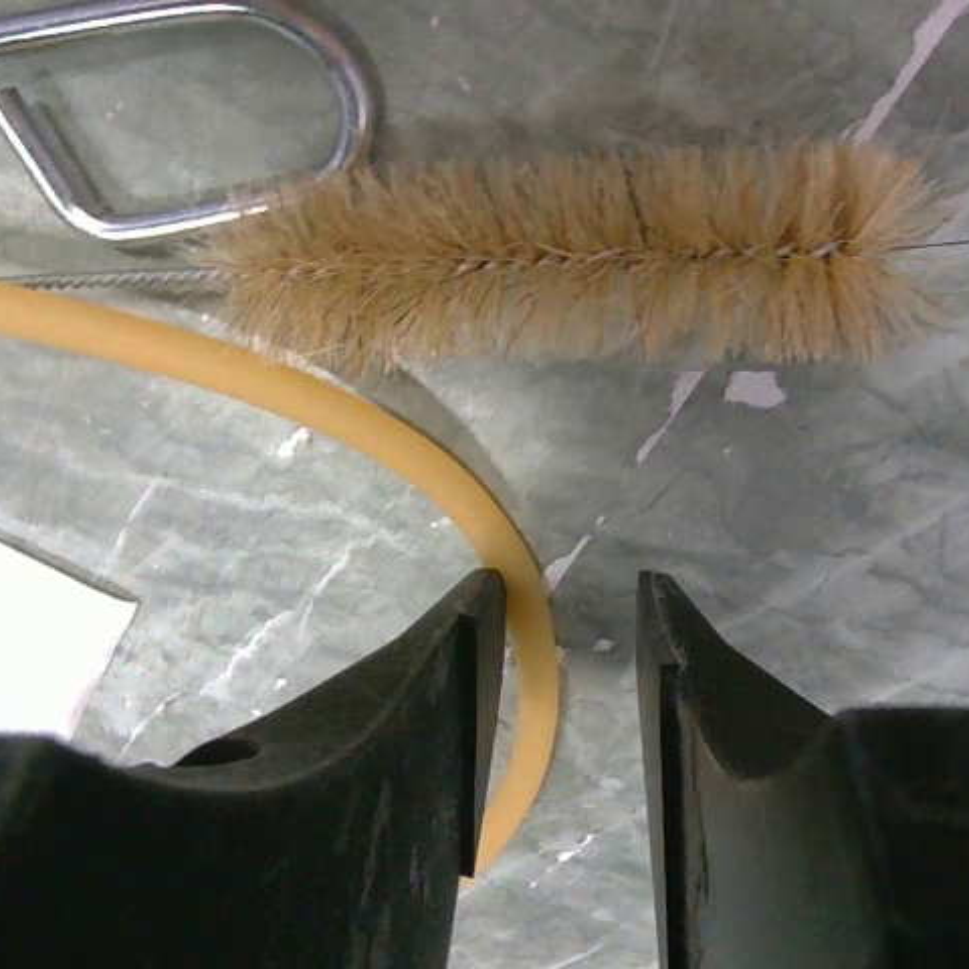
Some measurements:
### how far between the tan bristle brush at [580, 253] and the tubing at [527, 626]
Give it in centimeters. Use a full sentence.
The direct distance between the tan bristle brush at [580, 253] and the tubing at [527, 626] works out to 6.6 centimeters.

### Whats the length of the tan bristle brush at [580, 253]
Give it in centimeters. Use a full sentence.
From one end to the other, the tan bristle brush at [580, 253] is roughly 10.7 centimeters.

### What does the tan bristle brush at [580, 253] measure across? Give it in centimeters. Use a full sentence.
The tan bristle brush at [580, 253] is roughly 2.9 centimeters across.

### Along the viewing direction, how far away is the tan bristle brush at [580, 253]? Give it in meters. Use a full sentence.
Along the camera's viewing axis, the tan bristle brush at [580, 253] is 0.126 meters out.

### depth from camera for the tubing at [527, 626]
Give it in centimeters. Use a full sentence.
Looking through the camera, the tubing at [527, 626] is about 15.4 centimeters away.

